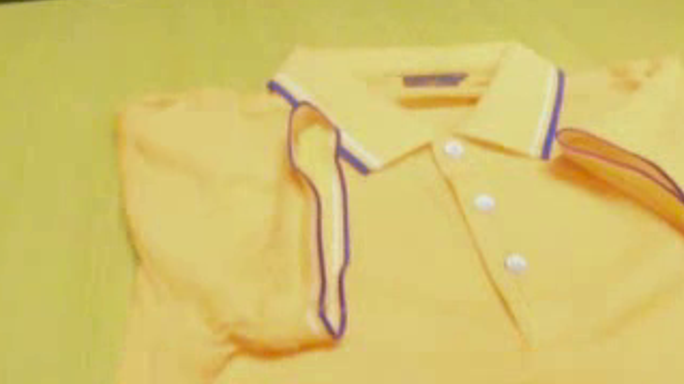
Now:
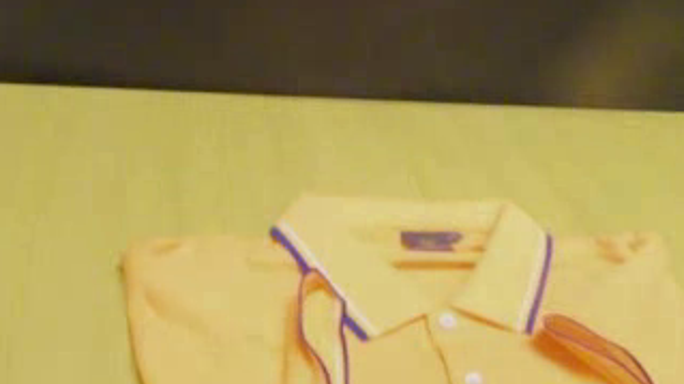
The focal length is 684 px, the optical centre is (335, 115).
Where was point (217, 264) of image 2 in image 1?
[212, 116]
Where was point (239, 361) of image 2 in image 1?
[231, 201]
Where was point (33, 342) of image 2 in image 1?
[23, 205]
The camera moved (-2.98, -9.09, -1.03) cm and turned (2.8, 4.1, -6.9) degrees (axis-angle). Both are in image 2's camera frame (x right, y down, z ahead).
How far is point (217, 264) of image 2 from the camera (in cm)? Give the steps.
Match in image 1: (212, 116)
Lens distortion: too large to triangulate
Depth ≈ 40.4 cm
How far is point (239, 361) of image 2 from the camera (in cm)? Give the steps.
Match in image 1: (231, 201)
Lens distortion: too large to triangulate
Depth ≈ 34.1 cm
